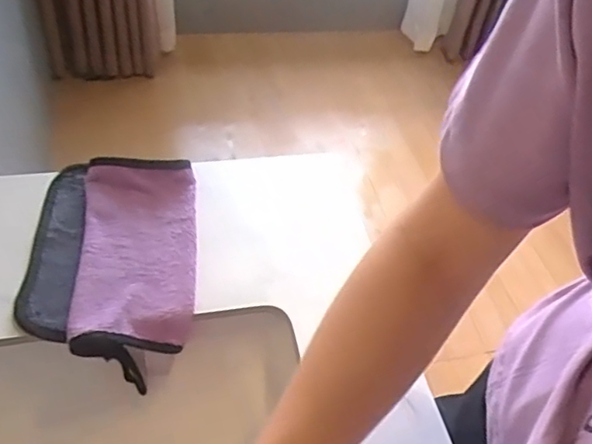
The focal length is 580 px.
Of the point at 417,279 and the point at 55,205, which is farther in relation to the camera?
the point at 55,205

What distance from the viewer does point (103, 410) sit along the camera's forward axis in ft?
1.542

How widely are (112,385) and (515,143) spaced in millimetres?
367

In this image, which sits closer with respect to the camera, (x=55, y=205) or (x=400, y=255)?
(x=400, y=255)

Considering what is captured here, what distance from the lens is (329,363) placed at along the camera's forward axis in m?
0.309

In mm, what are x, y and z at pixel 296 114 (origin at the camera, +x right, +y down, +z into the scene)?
(3, -384, 2048)

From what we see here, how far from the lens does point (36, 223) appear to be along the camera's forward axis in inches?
20.38

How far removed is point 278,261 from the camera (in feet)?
6.534

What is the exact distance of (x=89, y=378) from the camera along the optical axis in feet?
1.522

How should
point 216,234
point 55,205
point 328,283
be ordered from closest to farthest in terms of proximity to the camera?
point 55,205
point 216,234
point 328,283

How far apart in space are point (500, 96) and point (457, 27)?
85.37 inches

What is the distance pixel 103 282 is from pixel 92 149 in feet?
5.965

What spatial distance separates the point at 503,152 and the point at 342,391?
14.9 centimetres

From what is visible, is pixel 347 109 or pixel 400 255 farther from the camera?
pixel 347 109

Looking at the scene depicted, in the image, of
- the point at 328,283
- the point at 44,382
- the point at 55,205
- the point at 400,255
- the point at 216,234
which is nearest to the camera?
the point at 400,255

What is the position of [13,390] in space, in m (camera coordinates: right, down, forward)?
(-0.218, 0.130, 0.447)

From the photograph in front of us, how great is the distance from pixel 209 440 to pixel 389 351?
0.243m

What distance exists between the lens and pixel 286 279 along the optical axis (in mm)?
2022

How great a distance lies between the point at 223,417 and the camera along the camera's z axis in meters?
0.487

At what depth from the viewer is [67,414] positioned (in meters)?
0.463

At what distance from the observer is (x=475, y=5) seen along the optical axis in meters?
2.184

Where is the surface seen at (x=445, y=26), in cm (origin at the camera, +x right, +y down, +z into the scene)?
(58.0, -75.5, 221.4)

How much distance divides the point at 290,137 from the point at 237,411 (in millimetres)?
1626
